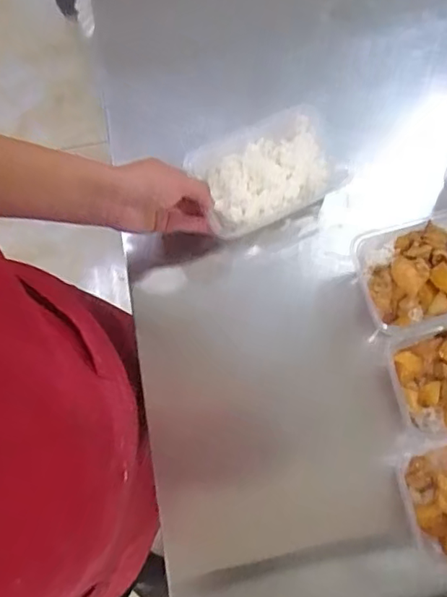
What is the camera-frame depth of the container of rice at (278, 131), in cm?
64.4
